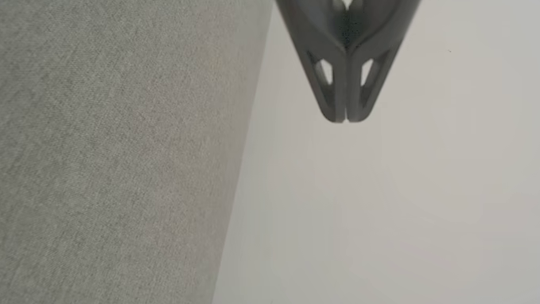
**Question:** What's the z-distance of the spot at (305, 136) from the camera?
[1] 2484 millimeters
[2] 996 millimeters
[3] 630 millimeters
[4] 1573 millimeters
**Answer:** [3] 630 millimeters

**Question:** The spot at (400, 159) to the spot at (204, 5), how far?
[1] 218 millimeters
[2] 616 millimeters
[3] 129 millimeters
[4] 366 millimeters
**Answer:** [4] 366 millimeters

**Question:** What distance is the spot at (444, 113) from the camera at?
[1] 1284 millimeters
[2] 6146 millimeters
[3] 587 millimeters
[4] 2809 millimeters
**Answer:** [3] 587 millimeters

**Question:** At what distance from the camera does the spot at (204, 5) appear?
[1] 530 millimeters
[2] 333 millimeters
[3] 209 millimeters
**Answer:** [2] 333 millimeters

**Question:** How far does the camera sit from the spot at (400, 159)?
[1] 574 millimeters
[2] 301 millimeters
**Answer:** [1] 574 millimeters

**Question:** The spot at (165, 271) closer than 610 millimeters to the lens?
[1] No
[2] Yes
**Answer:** [2] Yes

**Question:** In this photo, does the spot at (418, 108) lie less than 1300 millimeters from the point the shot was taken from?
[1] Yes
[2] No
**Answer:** [1] Yes

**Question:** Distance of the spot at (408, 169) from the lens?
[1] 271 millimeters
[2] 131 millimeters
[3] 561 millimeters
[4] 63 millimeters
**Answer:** [3] 561 millimeters

